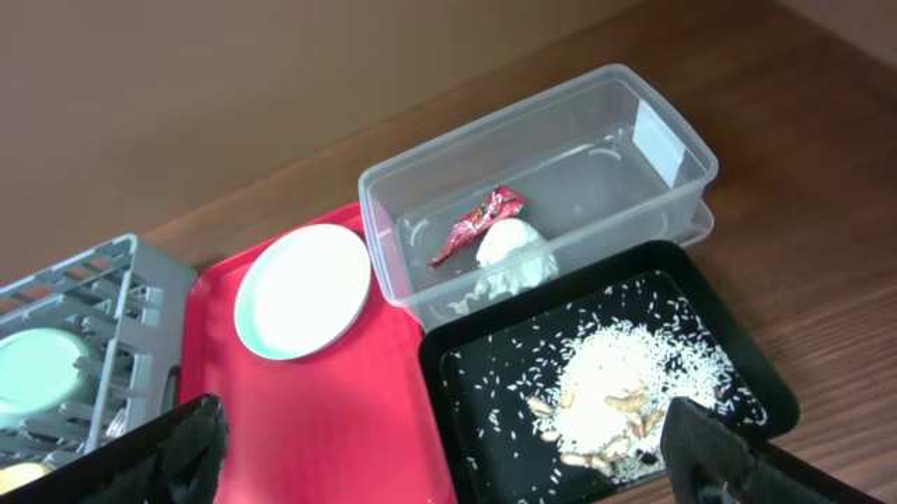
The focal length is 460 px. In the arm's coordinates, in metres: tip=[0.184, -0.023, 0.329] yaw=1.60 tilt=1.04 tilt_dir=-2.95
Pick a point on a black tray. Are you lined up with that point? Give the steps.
Black tray: at (477, 406)
Spot straight below the gripper: below the image
Gap right in the image ~ -0.063 m
Gap up in the image ~ 0.092 m
Image right, in the arm's axes = (cos(yaw), sin(yaw)) = (cos(1.60), sin(1.60)) = (-0.029, 1.000)
Image up, in the arm's axes = (-sin(yaw), cos(yaw)) = (-1.000, -0.029)
Move = gap right * image right + gap up * image up = -0.063 * (-0.029, 1.000) + 0.092 * (-1.000, -0.029) = (-0.090, -0.066) m
Goal = tip + move = (0.184, -0.023) + (-0.090, -0.066) = (0.094, -0.089) m
Distance to move = sqrt((-0.090)**2 + (-0.066)**2) = 0.112 m
Lined up (within 0.02 m)? 0.112 >= 0.02, so no
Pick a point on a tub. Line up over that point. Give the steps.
Tub: at (659, 140)
Spot straight below the gripper: below the image
Gap right in the image ~ 0.148 m
Gap up in the image ~ 0.325 m
Image right, in the arm's axes = (cos(yaw), sin(yaw)) = (cos(1.60), sin(1.60)) = (-0.029, 1.000)
Image up, in the arm's axes = (-sin(yaw), cos(yaw)) = (-1.000, -0.029)
Move = gap right * image right + gap up * image up = 0.148 * (-0.029, 1.000) + 0.325 * (-1.000, -0.029) = (-0.329, 0.139) m
Goal = tip + move = (0.184, -0.023) + (-0.329, 0.139) = (-0.145, 0.116) m
Distance to move = sqrt((-0.329)**2 + 0.139**2) = 0.357 m
Lined up before moving (within 0.02 m)? 0.357 >= 0.02, so no
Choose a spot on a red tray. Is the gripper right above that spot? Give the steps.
Red tray: at (310, 419)
Spot straight below the gripper: below the image
Gap right in the image ~ -0.243 m
Gap up in the image ~ 0.091 m
Image right, in the arm's axes = (cos(yaw), sin(yaw)) = (cos(1.60), sin(1.60)) = (-0.029, 1.000)
Image up, in the arm's axes = (-sin(yaw), cos(yaw)) = (-1.000, -0.029)
Move = gap right * image right + gap up * image up = -0.243 * (-0.029, 1.000) + 0.091 * (-1.000, -0.029) = (-0.084, -0.246) m
Goal = tip + move = (0.184, -0.023) + (-0.084, -0.246) = (0.100, -0.269) m
Distance to move = sqrt((-0.084)**2 + (-0.246)**2) = 0.260 m
Lined up (within 0.02 m)? 0.260 >= 0.02, so no
